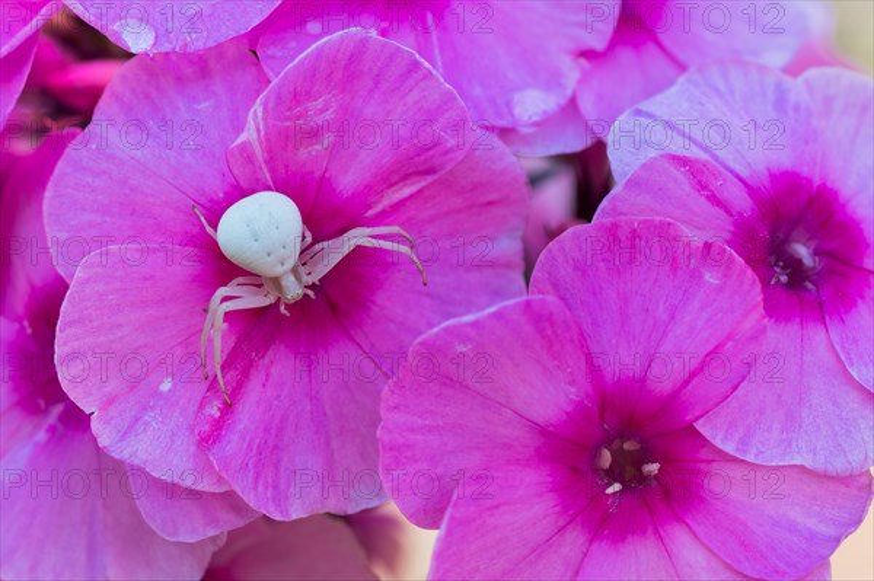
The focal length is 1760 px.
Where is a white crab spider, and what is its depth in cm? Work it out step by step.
Location: (277, 259)
Edge pixels: (210, 300), (396, 227)
Apparent span = √((396 − 210)² + (300 − 227)²) = 200 px
True span ≈ 1.4 cm
Distance = focal length × true span ÷ apparent span = 1760 × 1.4 ÷ 200 = 12.3 cm
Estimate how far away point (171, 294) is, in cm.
12.1
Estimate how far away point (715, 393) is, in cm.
12.0
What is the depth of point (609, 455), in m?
0.12
